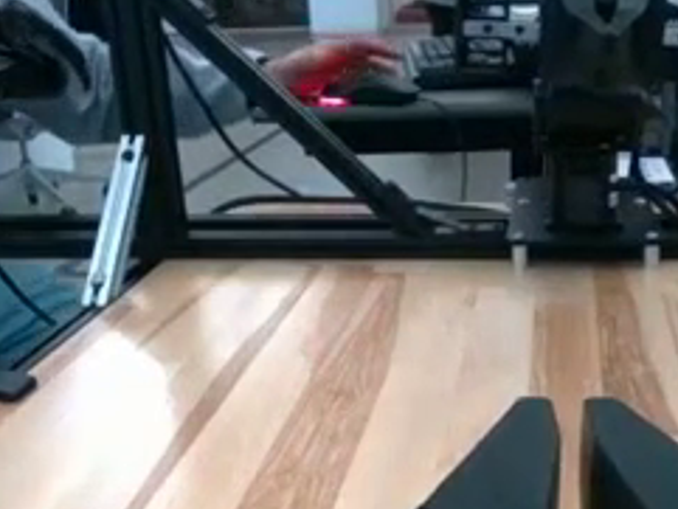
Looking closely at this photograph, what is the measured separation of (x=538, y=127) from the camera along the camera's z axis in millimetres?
723

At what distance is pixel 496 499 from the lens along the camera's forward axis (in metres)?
0.07

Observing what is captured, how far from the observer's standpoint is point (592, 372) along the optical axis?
530mm

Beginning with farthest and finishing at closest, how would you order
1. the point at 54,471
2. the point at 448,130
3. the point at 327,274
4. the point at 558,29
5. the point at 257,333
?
1. the point at 448,130
2. the point at 327,274
3. the point at 257,333
4. the point at 558,29
5. the point at 54,471

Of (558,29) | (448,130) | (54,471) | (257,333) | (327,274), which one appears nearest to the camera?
(54,471)

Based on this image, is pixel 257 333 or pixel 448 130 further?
pixel 448 130

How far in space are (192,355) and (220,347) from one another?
0.02 metres

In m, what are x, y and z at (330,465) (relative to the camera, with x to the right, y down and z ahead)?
(-0.003, 0.106, 0.462)

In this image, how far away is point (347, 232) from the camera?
785mm

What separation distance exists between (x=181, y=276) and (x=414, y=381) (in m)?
0.28

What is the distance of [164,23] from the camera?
2.499 feet

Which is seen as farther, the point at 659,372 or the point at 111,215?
the point at 111,215

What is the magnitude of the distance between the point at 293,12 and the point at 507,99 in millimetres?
3630

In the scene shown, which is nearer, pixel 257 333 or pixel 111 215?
pixel 257 333

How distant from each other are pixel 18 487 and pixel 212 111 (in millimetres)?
415

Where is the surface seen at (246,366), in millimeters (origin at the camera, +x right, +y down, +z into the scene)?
(-55, 70, 583)

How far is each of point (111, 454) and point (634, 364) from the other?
301 mm

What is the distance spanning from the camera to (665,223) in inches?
28.84

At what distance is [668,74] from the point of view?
555 mm

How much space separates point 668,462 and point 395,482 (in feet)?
1.22

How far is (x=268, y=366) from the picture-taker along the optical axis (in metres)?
0.58

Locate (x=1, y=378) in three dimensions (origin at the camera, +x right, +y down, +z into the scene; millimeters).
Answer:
(-197, 74, 578)

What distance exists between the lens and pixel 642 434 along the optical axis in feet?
0.29
